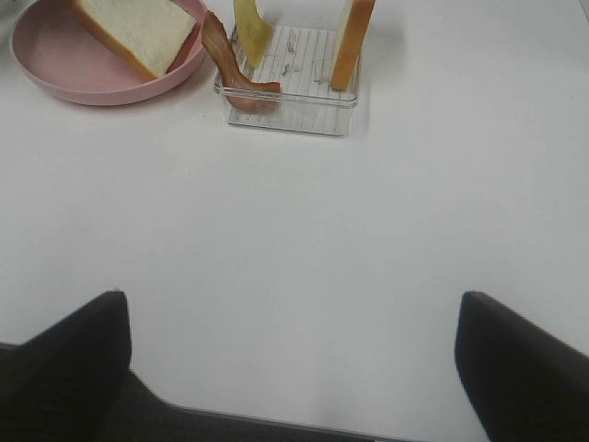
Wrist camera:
**If the picture were rotated 90 degrees to the left, would the yellow cheese slice at [254, 31] sit above or below the white bread slice at [145, 32]?**
above

**If the photo were rotated 180 degrees, which side of the yellow cheese slice at [254, 31] would the white bread slice at [145, 32] be on, left or right?**
right

